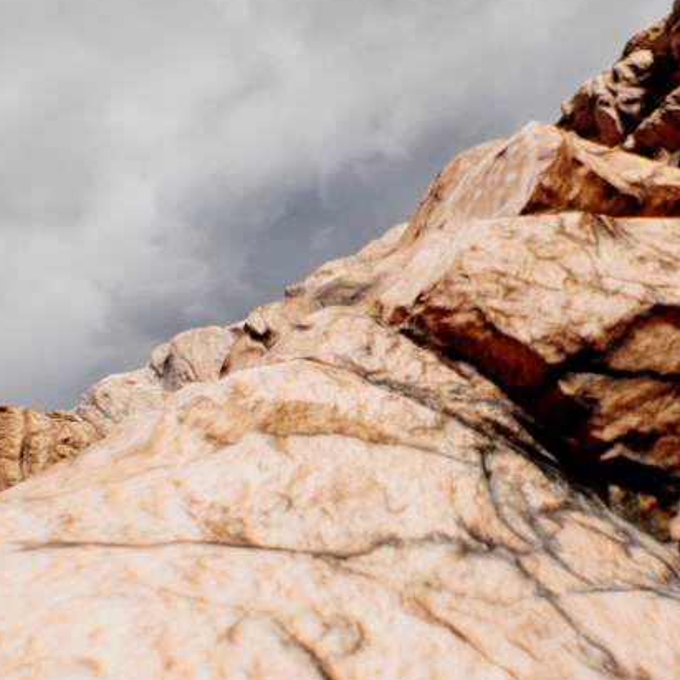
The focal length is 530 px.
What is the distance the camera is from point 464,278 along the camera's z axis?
13993 millimetres

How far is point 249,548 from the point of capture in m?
7.56

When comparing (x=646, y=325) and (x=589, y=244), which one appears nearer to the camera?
(x=646, y=325)

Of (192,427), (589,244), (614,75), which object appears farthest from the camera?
(614,75)

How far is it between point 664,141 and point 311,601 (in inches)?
2999

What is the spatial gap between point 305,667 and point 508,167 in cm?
1668

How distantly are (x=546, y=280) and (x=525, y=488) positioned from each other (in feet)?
17.0

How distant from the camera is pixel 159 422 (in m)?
10.2

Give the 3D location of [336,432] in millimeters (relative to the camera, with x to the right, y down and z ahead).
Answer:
(-95, 1937, 10700)

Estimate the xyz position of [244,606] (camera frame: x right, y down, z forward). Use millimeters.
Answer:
(-1222, 3372, 6355)

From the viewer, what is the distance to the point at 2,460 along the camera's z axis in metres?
56.8

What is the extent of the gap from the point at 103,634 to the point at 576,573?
8094 mm

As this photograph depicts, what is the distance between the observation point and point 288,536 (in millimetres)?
8176

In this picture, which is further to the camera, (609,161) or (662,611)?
(609,161)

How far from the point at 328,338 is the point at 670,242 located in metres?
9.53

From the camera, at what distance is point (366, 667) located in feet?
19.8

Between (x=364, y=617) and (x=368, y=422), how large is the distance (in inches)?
192

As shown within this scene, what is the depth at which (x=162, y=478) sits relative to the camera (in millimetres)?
9044

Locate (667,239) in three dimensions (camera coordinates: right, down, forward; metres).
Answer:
(8.78, -2.63, 14.88)

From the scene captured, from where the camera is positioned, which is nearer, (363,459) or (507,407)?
(363,459)

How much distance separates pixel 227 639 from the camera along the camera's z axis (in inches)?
226

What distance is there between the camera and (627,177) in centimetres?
1777

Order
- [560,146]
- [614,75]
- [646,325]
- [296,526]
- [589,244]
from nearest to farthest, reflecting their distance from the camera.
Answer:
1. [296,526]
2. [646,325]
3. [589,244]
4. [560,146]
5. [614,75]
